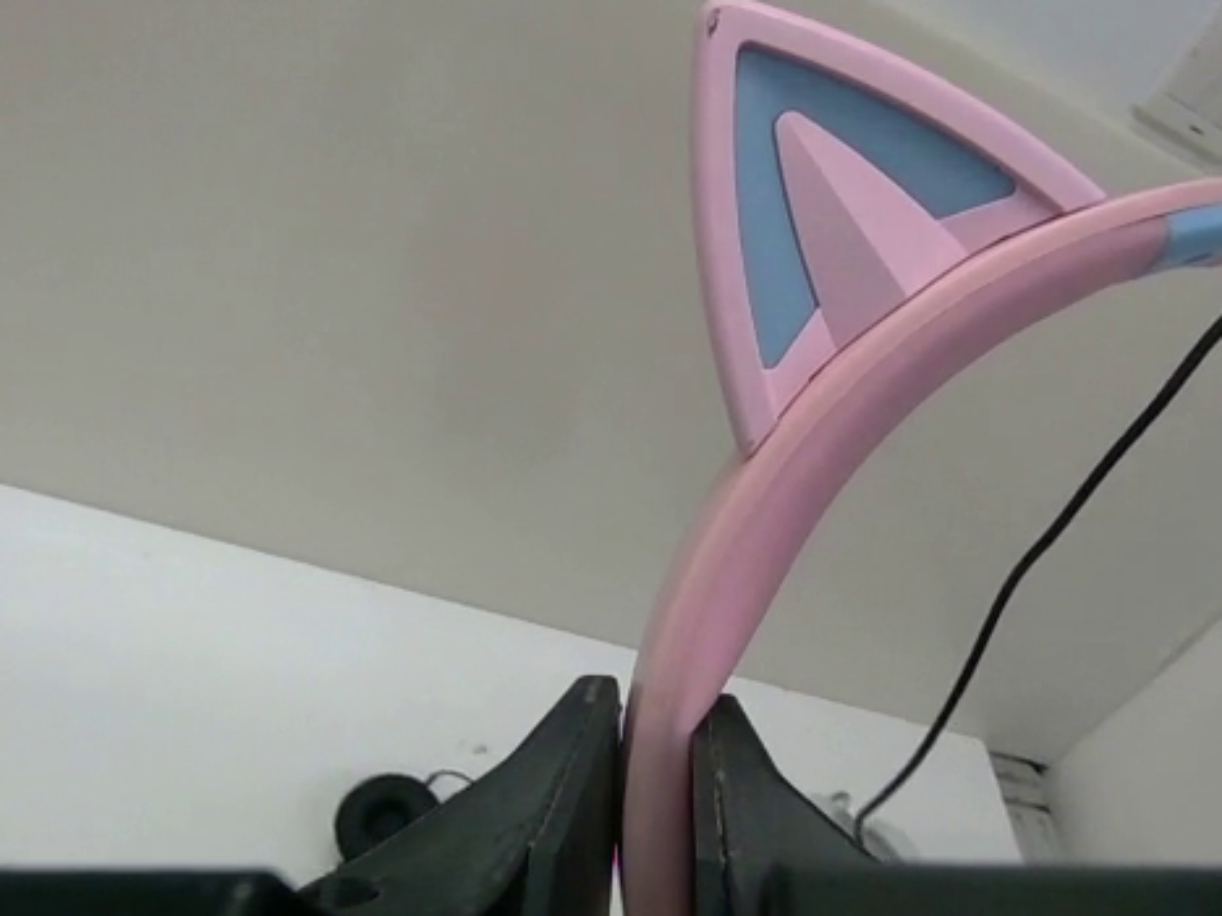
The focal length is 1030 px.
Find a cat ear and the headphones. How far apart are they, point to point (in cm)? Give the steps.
Cat ear: at (856, 176), depth ≈ 13.3 cm
Headphones: at (885, 229), depth ≈ 13.3 cm
Gap across the image ≈ 0.8 cm
Depth gap = 13.3 - 13.3 = 0.0 cm
Total distance = √(gap across the image² + depth gap²) = √(0.8² + 0.0²) = 0.8 cm
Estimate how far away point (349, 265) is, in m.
0.650
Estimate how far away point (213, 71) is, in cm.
56.4
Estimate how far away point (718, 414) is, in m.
0.749
